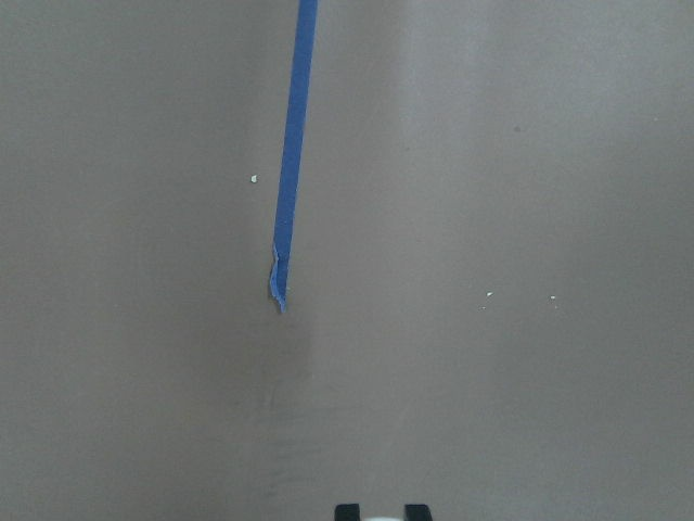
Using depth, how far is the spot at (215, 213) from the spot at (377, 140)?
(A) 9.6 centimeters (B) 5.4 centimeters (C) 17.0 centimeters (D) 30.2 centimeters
A
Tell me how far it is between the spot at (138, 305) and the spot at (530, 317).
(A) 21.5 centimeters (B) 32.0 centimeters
A
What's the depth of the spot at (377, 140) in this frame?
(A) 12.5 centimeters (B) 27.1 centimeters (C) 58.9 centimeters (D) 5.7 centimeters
B
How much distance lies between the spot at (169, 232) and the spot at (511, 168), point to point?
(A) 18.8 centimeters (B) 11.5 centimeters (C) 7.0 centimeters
A
